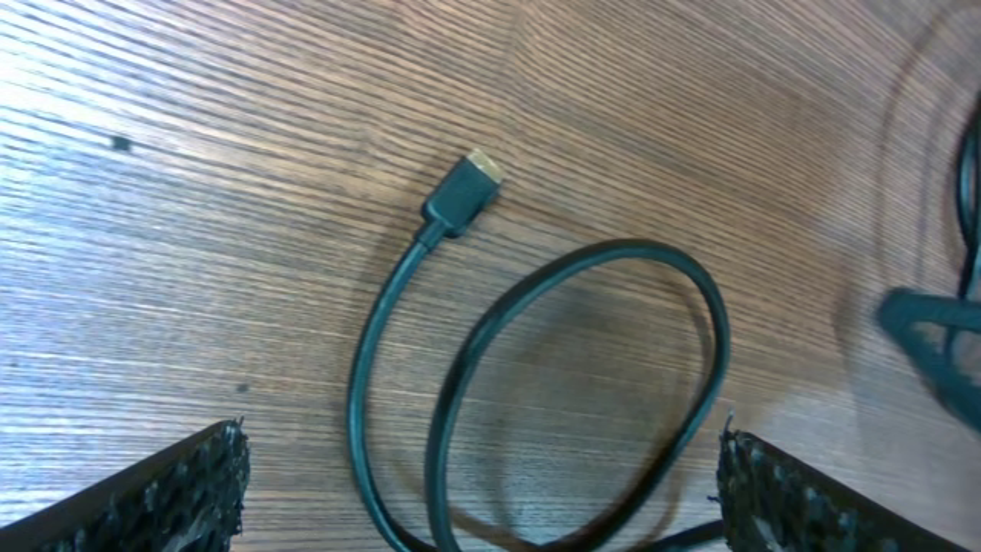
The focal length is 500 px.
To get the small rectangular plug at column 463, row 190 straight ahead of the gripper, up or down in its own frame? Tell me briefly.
It's up in the gripper's frame.
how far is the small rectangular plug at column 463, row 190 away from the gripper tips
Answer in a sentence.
Measured at the fingertips, my distance to the small rectangular plug at column 463, row 190 is 3.2 in.
